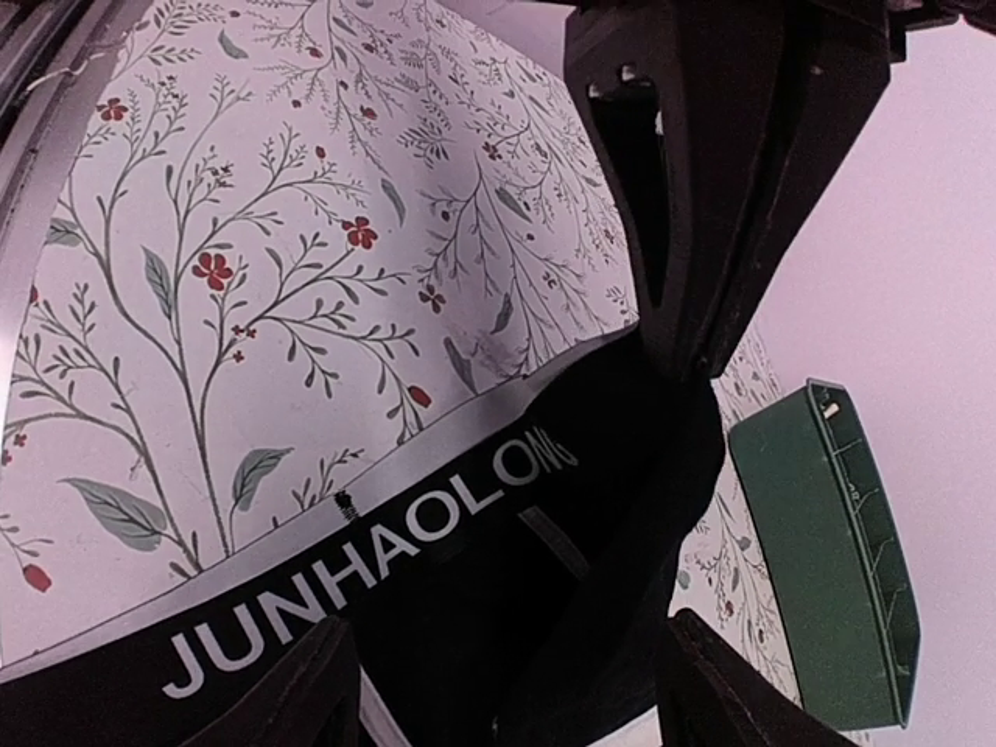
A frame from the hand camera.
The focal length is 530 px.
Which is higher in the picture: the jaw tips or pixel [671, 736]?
the jaw tips

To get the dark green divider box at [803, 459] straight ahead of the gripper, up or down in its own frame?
down

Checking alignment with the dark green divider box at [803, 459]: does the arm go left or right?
right

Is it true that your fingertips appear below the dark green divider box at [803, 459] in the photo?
yes

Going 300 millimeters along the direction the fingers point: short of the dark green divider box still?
no

